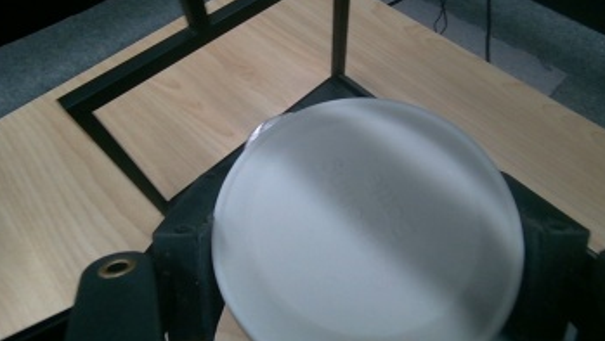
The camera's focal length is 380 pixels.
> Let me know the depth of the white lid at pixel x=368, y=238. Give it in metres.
0.073
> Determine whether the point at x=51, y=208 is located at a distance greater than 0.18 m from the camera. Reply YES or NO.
YES
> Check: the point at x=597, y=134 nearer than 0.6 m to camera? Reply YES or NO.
YES
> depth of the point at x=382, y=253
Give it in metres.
0.072
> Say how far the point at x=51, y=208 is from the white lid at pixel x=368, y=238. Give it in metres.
0.319
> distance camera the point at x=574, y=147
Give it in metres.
0.318
